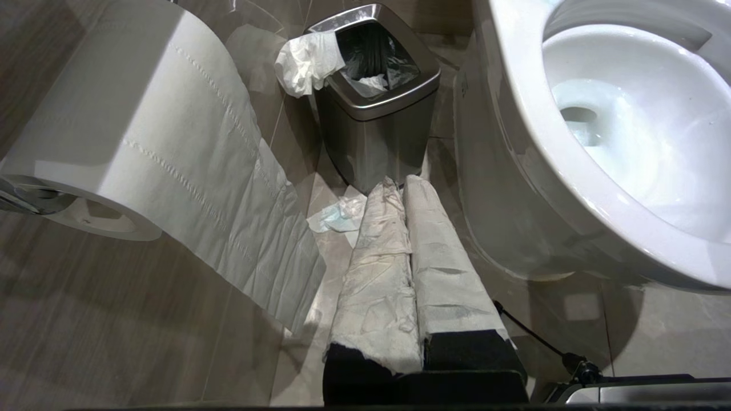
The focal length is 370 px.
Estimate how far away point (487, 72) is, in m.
0.506
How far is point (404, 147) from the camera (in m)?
0.693
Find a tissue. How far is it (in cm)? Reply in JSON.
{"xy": [308, 59], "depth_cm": 58.4}
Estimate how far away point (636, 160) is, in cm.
55.1
